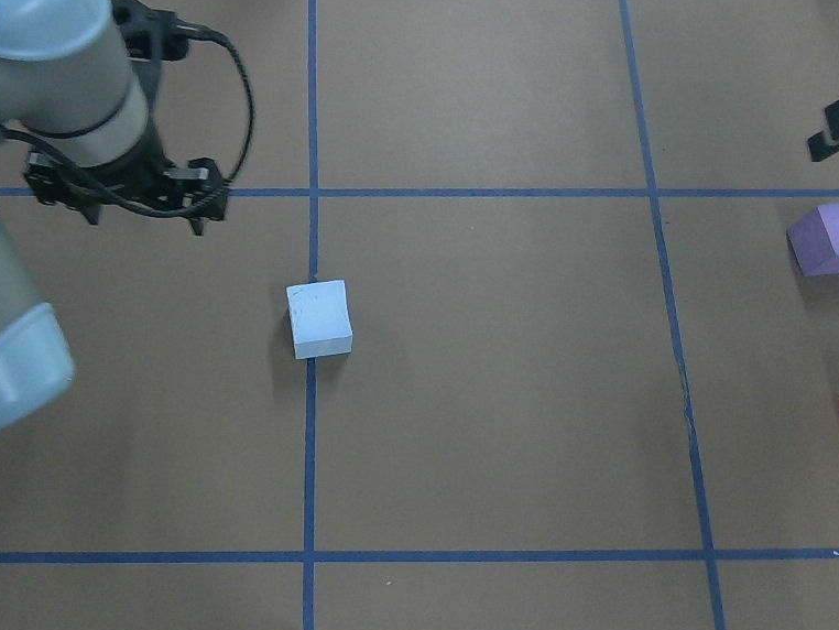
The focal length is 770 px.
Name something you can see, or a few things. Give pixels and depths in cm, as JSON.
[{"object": "purple foam block", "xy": [834, 237], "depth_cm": 82.2}]
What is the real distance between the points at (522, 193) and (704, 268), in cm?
21.8
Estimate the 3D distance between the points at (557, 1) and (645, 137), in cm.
21.9
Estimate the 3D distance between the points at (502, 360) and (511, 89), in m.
0.347
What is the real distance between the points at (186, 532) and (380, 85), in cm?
56.4
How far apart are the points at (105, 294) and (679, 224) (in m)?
0.660
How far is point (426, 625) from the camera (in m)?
0.737
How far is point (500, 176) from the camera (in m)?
0.907
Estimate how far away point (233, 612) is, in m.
0.738
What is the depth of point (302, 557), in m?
0.758
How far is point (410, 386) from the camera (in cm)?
82.0
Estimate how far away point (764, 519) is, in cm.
77.3
